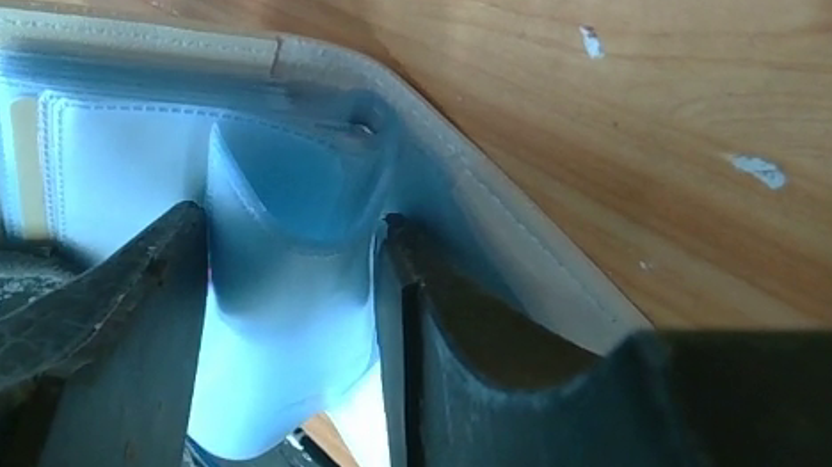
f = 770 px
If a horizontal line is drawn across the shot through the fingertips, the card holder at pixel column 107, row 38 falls above it.
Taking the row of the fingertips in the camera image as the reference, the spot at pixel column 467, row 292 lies below it.
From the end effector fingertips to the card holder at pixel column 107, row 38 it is 4.9 cm.
